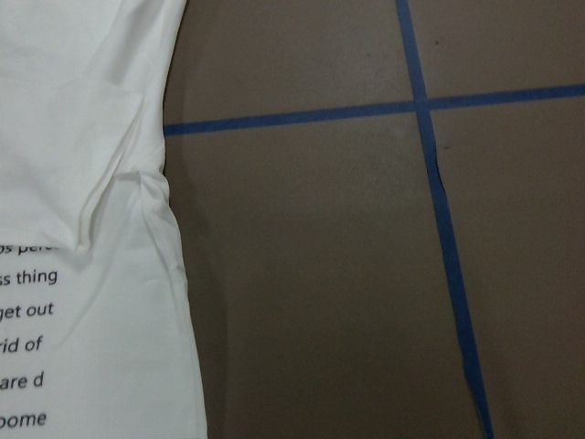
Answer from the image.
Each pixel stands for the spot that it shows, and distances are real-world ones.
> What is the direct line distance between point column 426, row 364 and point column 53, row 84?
35.4 cm
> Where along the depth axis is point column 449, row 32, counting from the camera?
33.6 cm
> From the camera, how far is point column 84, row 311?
27.7 cm
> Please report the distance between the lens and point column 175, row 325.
27.0 cm
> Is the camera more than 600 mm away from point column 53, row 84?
no
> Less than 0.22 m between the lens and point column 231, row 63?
no
